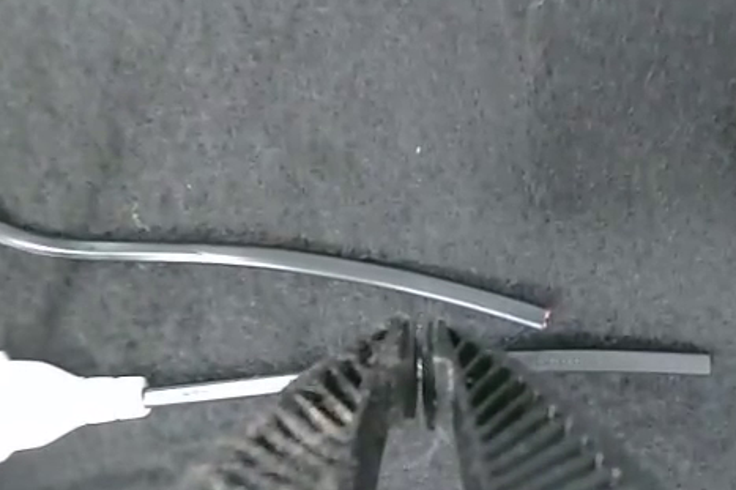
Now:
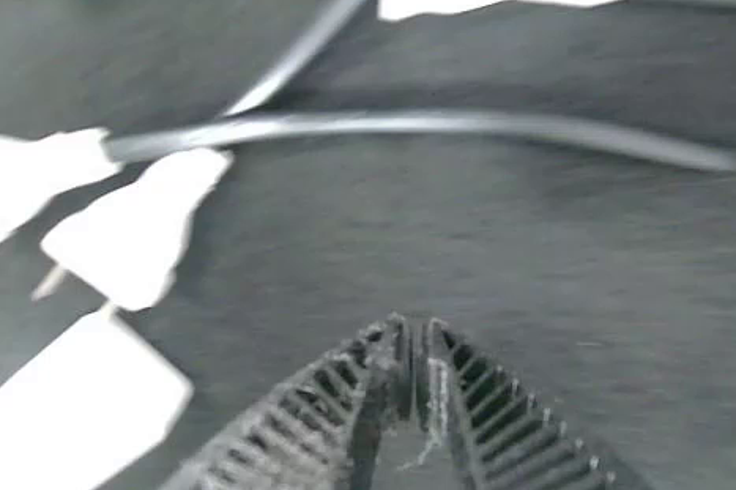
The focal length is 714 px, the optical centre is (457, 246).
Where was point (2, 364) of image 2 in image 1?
out of view
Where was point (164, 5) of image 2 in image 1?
out of view
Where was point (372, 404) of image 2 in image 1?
on the gripper
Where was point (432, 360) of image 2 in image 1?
moved
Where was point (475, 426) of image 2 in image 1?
on the gripper
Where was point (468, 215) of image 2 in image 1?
out of view
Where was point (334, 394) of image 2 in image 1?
on the gripper
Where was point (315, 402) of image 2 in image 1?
on the gripper
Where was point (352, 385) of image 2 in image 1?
on the gripper
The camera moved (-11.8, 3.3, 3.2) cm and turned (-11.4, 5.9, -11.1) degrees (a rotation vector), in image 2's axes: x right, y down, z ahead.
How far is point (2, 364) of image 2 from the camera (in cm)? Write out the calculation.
Same point in image 1: out of view, so can't triangulate
Depth by eye ≈ 18.2 cm
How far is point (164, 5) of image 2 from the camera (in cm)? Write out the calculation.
Same point in image 1: out of view, so can't triangulate
Depth by eye ≈ 13.9 cm
